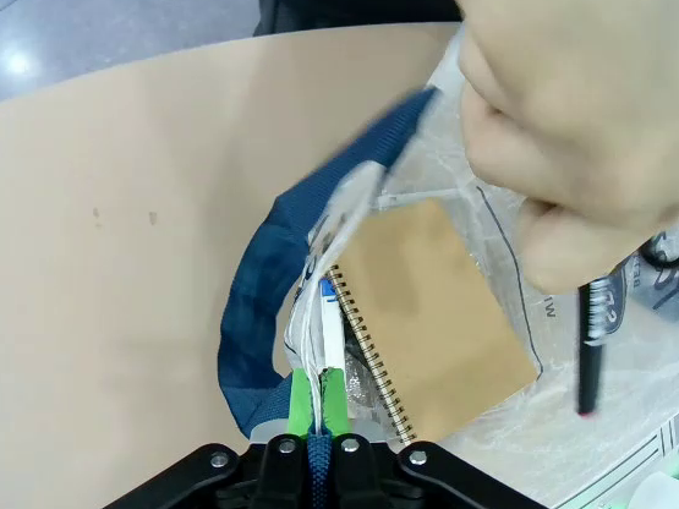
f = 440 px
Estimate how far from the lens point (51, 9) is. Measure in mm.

1318 millimeters.

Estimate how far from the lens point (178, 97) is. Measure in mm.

394 millimeters.

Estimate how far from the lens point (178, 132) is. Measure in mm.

387 millimeters.

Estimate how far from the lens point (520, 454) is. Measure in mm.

406 millimeters.

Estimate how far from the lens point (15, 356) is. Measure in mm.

305 millimeters.

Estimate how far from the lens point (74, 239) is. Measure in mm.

342 millimeters.

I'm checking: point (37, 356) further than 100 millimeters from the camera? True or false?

True.

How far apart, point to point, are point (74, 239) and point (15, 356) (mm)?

119 millimeters.

